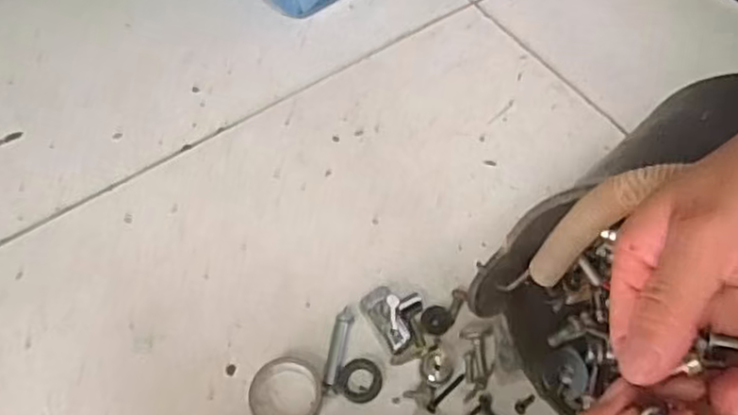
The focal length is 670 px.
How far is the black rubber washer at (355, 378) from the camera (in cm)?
50.5
